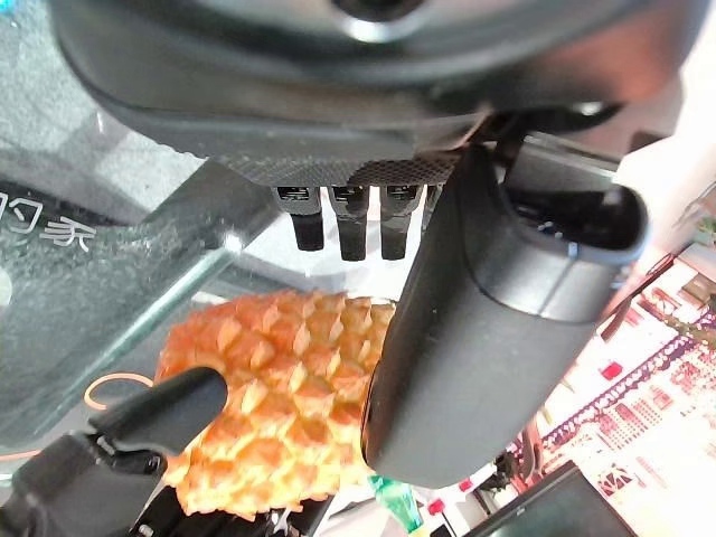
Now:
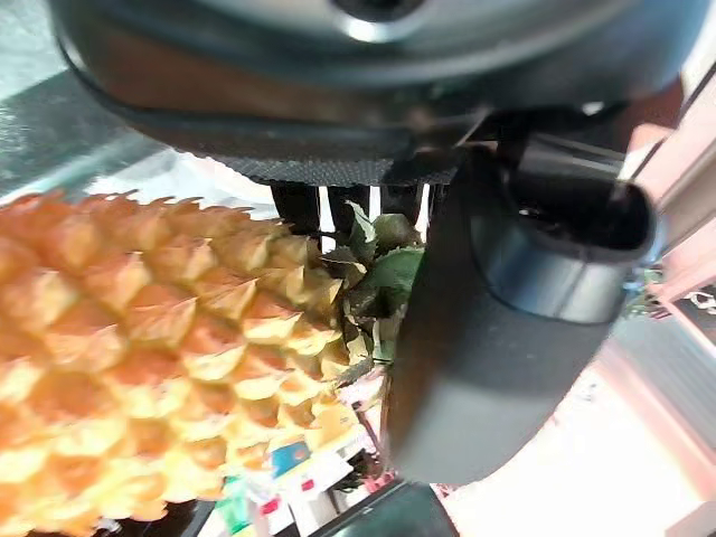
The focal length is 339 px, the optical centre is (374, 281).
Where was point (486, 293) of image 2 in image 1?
on the gripper
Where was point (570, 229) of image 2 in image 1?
on the gripper
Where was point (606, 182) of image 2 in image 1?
on the gripper
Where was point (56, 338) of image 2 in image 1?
[322, 359]
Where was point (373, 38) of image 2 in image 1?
on the gripper
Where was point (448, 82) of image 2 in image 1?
on the gripper
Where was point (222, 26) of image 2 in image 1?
on the gripper
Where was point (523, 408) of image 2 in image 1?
on the gripper
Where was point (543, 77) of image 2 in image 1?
on the gripper
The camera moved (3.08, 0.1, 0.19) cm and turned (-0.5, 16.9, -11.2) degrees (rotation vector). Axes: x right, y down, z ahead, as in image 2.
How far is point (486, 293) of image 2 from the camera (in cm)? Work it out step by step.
Same point in image 1: it moves with the camera, so can't triangulate
Estimated depth: about 5.4 cm
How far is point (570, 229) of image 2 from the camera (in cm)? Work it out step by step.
Same point in image 1: it moves with the camera, so can't triangulate
Estimated depth: about 5.7 cm
